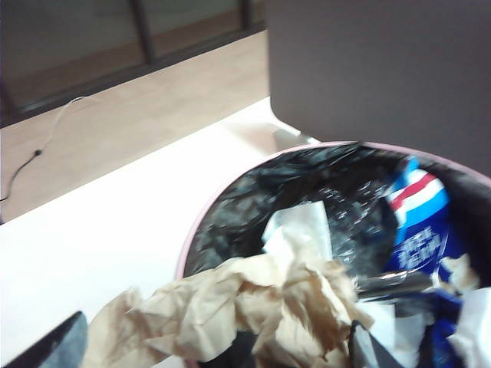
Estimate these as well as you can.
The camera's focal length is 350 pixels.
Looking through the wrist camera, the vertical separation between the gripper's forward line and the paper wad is 8.8 cm down.
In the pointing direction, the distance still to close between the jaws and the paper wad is 5.3 cm.
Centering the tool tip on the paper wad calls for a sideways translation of 5.2 cm to the left.
